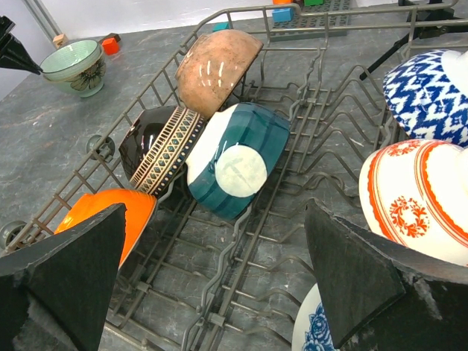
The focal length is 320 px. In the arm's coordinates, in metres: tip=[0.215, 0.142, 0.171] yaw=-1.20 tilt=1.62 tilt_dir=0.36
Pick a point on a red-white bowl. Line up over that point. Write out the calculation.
Red-white bowl: at (440, 195)
Going straight down, the gripper lands at: (269, 316)
Offset right in the image ≈ 0.125 m
Offset up in the image ≈ 0.037 m
Image right, in the arm's axes = (cos(yaw), sin(yaw)) = (cos(-1.20), sin(-1.20)) = (0.362, -0.932)
Image up, in the arm's axes = (-sin(yaw), cos(yaw)) = (0.932, 0.362)
Move = offset right * image right + offset up * image up = 0.125 * (0.362, -0.932) + 0.037 * (0.932, 0.362) = (0.080, -0.103) m
Target = tip + move = (0.215, 0.142) + (0.080, -0.103) = (0.295, 0.039) m
Length of the move = sqrt(0.080^2 + (-0.103)^2) = 0.130 m
Lined up before moving (within 0.02 m)? 0.130 >= 0.02, so no
